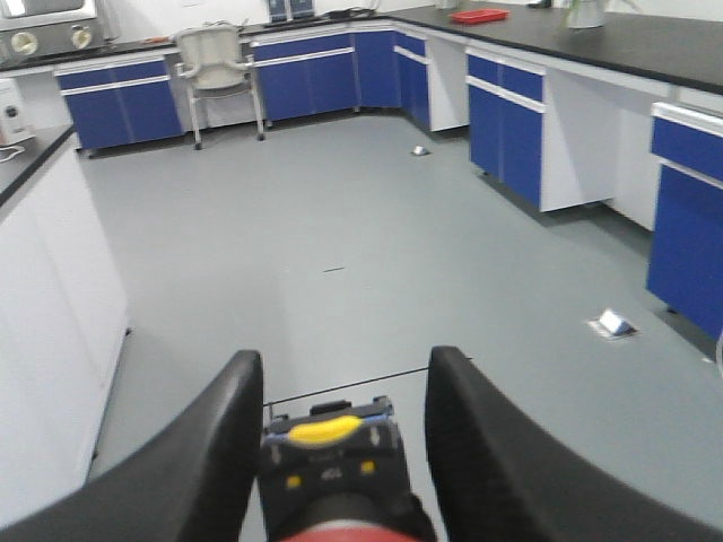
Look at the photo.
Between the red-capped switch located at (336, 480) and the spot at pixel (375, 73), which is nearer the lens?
the red-capped switch located at (336, 480)

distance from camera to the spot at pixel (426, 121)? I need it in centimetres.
roughly 382.4 centimetres

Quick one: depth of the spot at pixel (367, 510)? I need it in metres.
roughly 0.100 metres

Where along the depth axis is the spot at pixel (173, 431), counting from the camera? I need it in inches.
roughly 3.3 inches

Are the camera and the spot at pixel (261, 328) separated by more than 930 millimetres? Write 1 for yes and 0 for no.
1

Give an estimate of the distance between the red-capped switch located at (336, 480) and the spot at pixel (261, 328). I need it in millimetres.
roughly 1950 millimetres

